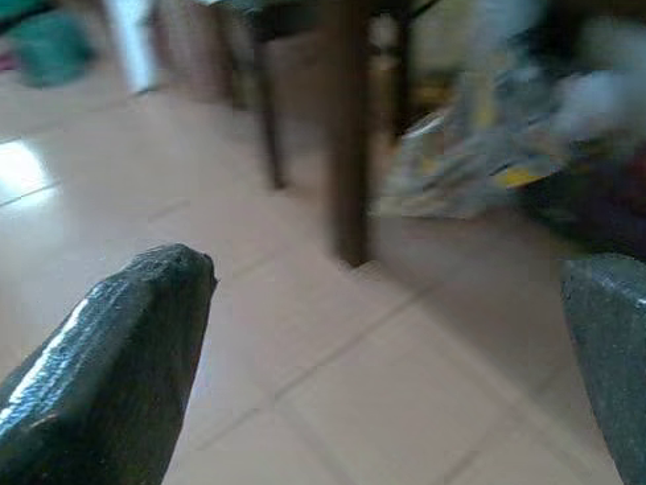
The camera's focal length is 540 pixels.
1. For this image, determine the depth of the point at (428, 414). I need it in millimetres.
864 mm
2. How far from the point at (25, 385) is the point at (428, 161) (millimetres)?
1115 mm
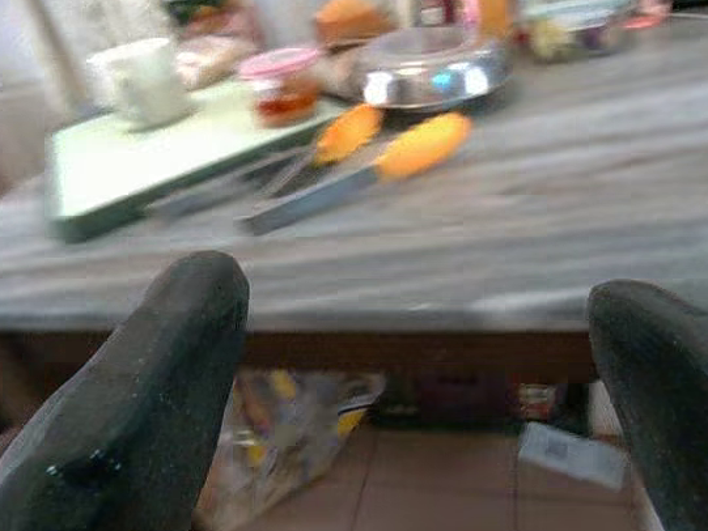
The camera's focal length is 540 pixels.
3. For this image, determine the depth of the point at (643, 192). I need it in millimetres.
308 mm
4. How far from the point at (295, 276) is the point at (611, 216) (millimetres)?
188 mm
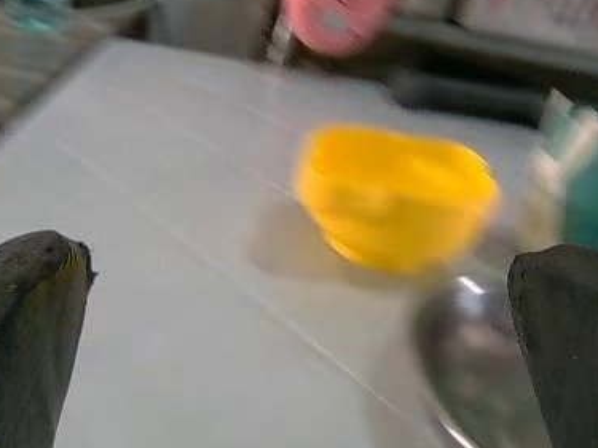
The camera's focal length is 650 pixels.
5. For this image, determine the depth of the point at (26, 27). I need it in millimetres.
712 mm
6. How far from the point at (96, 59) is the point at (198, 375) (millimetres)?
519 mm
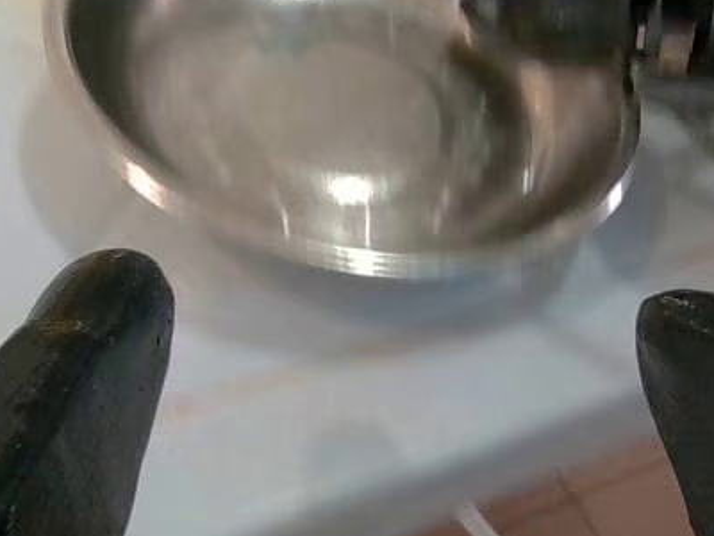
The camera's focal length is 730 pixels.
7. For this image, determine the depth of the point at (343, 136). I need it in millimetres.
231 mm
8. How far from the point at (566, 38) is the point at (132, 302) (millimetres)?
180 mm
